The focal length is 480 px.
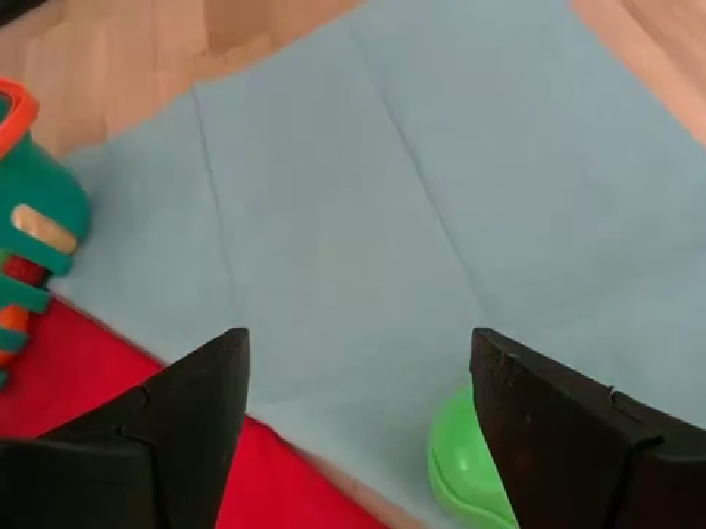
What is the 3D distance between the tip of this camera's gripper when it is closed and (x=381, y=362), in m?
0.10

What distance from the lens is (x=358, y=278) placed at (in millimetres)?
233

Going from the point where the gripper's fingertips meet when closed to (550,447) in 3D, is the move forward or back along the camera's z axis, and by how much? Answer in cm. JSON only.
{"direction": "back", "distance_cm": 3.3}

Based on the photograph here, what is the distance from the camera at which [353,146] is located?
0.27m

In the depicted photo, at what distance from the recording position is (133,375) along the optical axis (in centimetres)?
24.4

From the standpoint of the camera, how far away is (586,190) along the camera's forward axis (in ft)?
0.72

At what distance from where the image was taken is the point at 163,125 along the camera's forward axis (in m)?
0.32

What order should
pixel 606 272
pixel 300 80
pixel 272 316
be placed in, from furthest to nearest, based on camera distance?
pixel 300 80 → pixel 272 316 → pixel 606 272

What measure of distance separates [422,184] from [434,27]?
0.11 metres

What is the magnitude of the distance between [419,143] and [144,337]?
7.13 inches

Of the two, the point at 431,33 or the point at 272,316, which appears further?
the point at 431,33

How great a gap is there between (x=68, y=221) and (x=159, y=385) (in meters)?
0.25

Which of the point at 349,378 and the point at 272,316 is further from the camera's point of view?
the point at 272,316

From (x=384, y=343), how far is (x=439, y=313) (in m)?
0.03

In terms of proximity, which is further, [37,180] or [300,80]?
[300,80]

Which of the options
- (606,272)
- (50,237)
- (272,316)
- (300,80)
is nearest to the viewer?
(606,272)

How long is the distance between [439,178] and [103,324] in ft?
0.67

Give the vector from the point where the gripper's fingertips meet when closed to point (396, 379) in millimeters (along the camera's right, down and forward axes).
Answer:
(16, 29, 96)

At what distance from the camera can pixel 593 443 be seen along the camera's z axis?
0.07 meters

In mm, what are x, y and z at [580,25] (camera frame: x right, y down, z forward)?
(118, -125, 257)

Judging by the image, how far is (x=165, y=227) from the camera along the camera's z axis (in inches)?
11.11

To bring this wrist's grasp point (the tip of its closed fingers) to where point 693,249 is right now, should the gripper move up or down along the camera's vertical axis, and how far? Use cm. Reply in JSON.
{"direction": "up", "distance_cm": 2.6}

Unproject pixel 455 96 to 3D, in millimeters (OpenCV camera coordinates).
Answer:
(54, -90, 261)

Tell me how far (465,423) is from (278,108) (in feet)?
0.72

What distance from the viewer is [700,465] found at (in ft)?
0.17

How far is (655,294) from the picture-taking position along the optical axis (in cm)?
19.4

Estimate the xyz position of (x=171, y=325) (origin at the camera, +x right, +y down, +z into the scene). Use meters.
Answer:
(-0.098, 0.033, 0.250)
